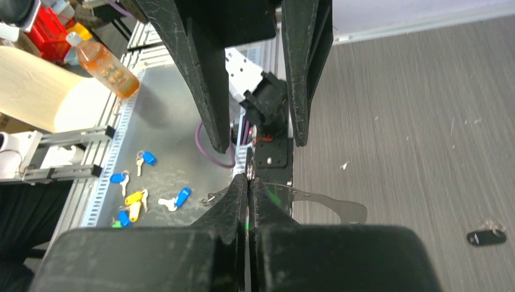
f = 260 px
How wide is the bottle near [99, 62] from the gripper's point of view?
around 7.3 cm
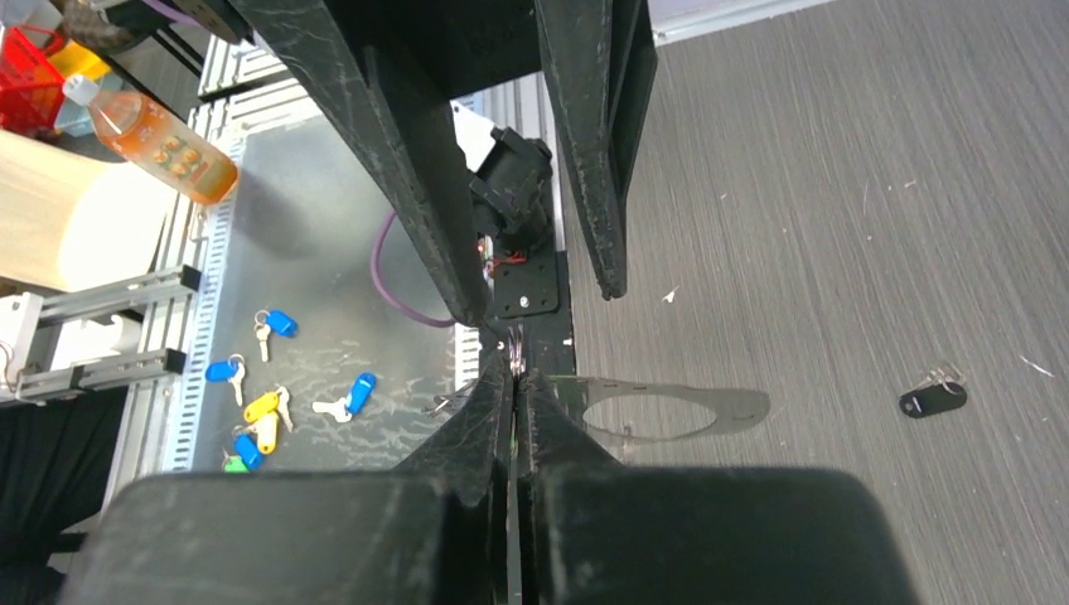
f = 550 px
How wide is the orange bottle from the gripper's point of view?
around 7.4 cm
